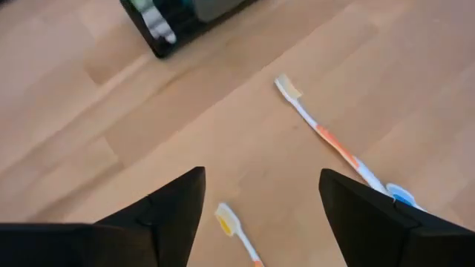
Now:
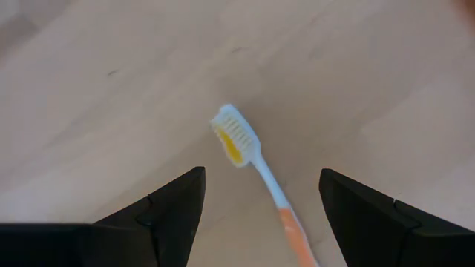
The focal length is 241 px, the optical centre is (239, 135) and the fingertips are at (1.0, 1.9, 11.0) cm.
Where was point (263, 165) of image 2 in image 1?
[243, 235]
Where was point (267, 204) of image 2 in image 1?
[246, 259]
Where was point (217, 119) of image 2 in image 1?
[217, 209]
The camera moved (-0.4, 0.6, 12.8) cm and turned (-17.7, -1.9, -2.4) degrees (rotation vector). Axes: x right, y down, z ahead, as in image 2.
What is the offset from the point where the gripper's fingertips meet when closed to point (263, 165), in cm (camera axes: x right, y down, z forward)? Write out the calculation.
Same point in image 1: (243, 235)
Lens distortion: small
Without the rotation = (243, 235) rotated by (17.7, 1.9, 2.4) degrees = (248, 156)
Parallax in x = 248 − 263 = -15 px
Pixels from centre = 248 − 239 = 9 px
Depth = (focal length × move right − pixels from centre × move ahead) / parallax = (241 × (-0.4) − 9 × 12.8) / (-15) = (-96.4 − 115.2) / (-15) = -211.6 / (-15) = 14.1 cm
Right of the camera = (x − centre x) × depth / focal length = (263 − 239) × 14.1 / 241 = 1.4 cm
Down from the camera = (y − centre y) × depth / focal length = (165 − 135) × 14.1 / 241 = 1.8 cm
Offset = (right, down, depth) − fingertips = (1.4, 1.8, 14.1) − (1.0, 1.9, 11.0) = (0.4, -0.1, 3.1) cm
If I closed now, would that point be between the fingertips? no
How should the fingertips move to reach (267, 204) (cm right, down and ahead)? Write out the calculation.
Same point in image 1: (246, 259)
Lens distortion: small
Without the rotation = (246, 259) rotated by (17.7, 1.9, 2.4) degrees = (250, 176)
Parallax in y = 176 − 204 = -28 px
Pixels from centre = 176 − 135 = 41 px
Depth = (focal length × move down − pixels from centre × move ahead) / parallax = (241 × 0.6 − 41 × 12.8) / (-28) = (144.6 − 524.8) / (-28) = -380.2 / (-28) = 13.6 cm
Right of the camera = (x − centre x) × depth / focal length = (267 − 239) × 13.6 / 241 = 1.6 cm
Down from the camera = (y − centre y) × depth / focal length = (204 − 135) × 13.6 / 241 = 3.9 cm
Offset = (right, down, depth) − fingertips = (1.6, 3.9, 13.6) − (1.0, 1.9, 11.0) = (0.6, 2.0, 2.6) cm
If I closed now, would that point be between the fingertips? no
